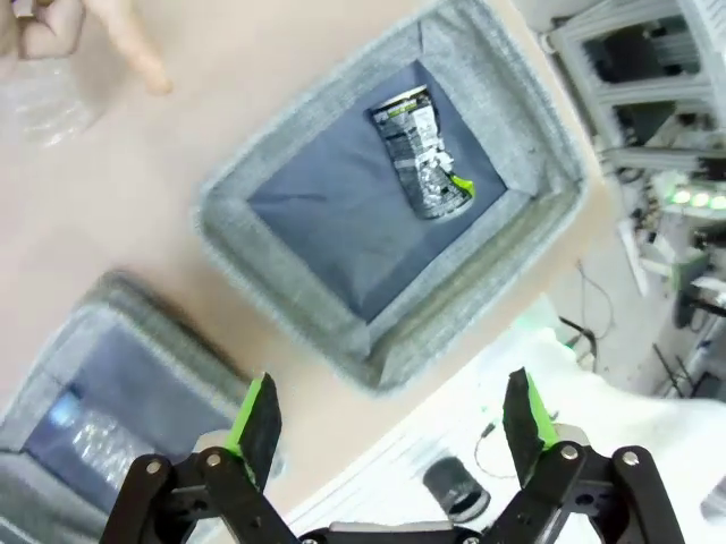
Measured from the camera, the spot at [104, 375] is 31.7 centimetres away.
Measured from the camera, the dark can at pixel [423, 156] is 32.1 centimetres away.
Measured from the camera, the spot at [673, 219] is 177.8 centimetres away.
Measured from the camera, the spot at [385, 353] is 36.8 centimetres away.
